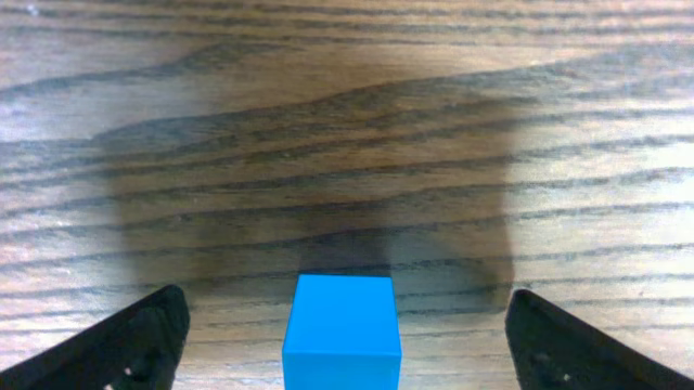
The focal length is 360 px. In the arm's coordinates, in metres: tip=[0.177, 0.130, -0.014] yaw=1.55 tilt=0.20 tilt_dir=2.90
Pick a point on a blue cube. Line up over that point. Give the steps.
Blue cube: at (342, 332)
Spot straight below the gripper: (349, 303)
Error right in the picture ≈ -0.001 m
Error up in the picture ≈ 0.006 m (as if seen from straight overhead; perspective puts the point's pixel below the landing spot)
Picture right, in the arm's axes = (cos(yaw), sin(yaw)) = (cos(1.55), sin(1.55)) = (0.021, 1.000)
Picture up, in the arm's axes = (-sin(yaw), cos(yaw)) = (-1.000, 0.021)
Move = error right × picture right + error up × picture up = -0.001 × (0.021, 1.000) + 0.006 × (-1.000, 0.021) = (-0.006, -0.001) m
Goal = tip + move = (0.177, 0.130) + (-0.006, -0.001) = (0.171, 0.129) m
Length of the move = √((-0.006)² + (-0.001)²) = 0.006 m
Already lined up (within 0.02 m)? 0.006 < 0.02, so yes
